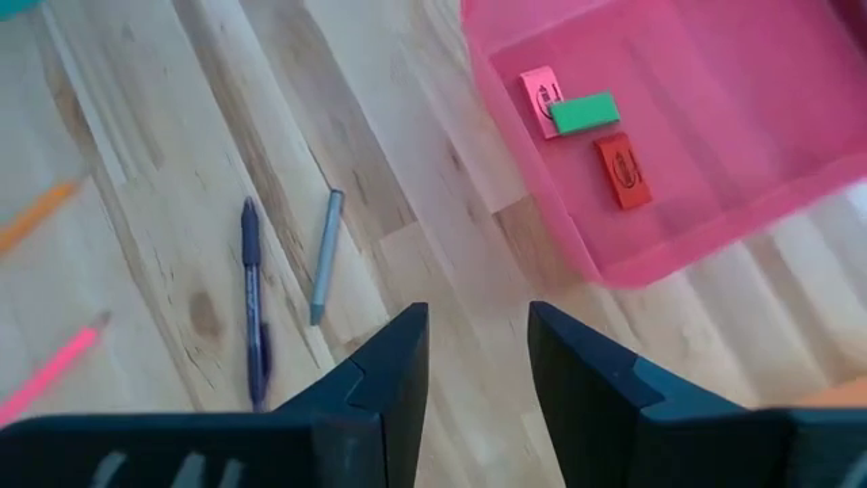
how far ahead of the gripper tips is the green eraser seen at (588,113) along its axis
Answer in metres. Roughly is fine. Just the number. 0.20
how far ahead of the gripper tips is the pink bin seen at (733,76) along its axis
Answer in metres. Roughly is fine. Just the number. 0.22
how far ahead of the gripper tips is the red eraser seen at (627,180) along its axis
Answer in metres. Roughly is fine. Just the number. 0.18
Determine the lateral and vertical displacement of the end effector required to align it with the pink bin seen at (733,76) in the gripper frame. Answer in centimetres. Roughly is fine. right: 19, then up: 6
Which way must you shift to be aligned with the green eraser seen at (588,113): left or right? right
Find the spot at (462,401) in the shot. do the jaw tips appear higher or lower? higher
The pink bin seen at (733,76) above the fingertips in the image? yes
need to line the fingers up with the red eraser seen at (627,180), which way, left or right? right
